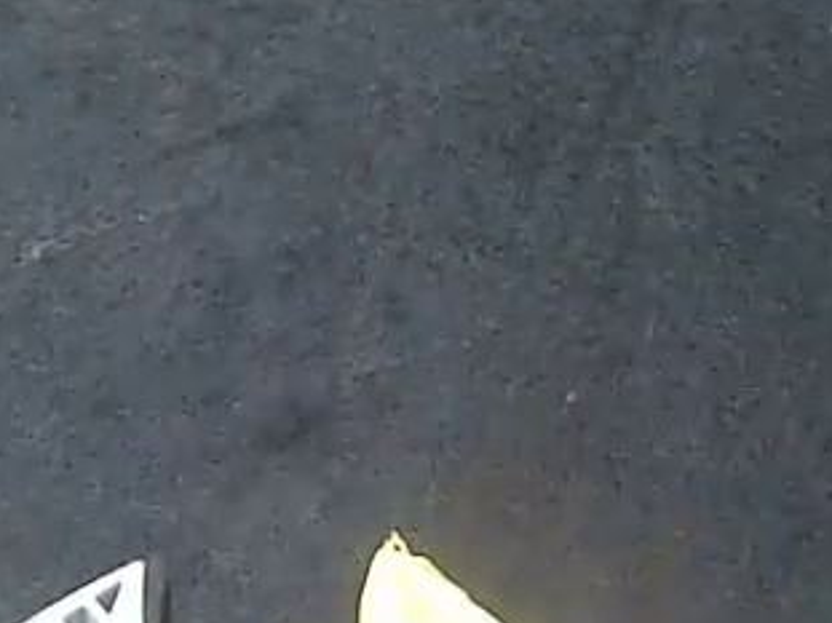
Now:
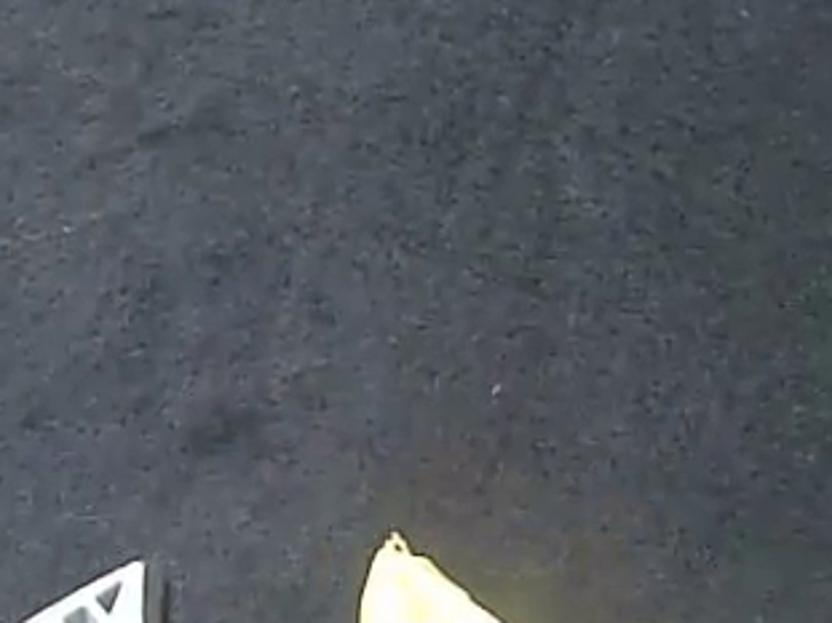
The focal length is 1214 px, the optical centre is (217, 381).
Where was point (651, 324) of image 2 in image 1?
[729, 339]
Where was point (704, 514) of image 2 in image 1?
[778, 533]
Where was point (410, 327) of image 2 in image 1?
[484, 331]
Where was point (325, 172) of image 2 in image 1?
[402, 172]
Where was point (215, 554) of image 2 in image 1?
[281, 550]
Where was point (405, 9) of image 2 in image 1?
[487, 11]
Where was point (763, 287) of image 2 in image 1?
out of view
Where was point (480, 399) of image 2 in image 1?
[553, 407]
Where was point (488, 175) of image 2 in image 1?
[567, 181]
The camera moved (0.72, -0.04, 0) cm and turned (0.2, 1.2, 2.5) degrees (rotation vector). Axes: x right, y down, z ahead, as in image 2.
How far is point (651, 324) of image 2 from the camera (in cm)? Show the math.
Same point in image 1: (729, 339)
Lens distortion: small
Corrected for the turn = (729, 339) rotated by (-0.2, -1.2, -2.5) degrees = (697, 322)
Disparity in x = 697 - 651 = 46 px
Pixels from centre = 697 - 217 = 480 px
Depth = (focal length * move right - pixels from centre * move ahead) / disparity = (1214 * 0.72 - 480 * 0) / 46 = (874.08 - 0) / 46 = 874.08 / 46 = 19.0 cm
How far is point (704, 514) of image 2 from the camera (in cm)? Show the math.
Same point in image 1: (778, 533)
Lens distortion: small
Corrected for the turn = (778, 533) rotated by (-0.2, -1.2, -2.5) degrees = (754, 512)
Disparity in x = 754 - 704 = 50 px
Pixels from centre = 754 - 217 = 537 px
Depth = (focal length * move right - pixels from centre * move ahead) / disparity = (1214 * 0.72 - 537 * 0) / 50 = (874.08 - 0) / 50 = 874.08 / 50 = 17.5 cm
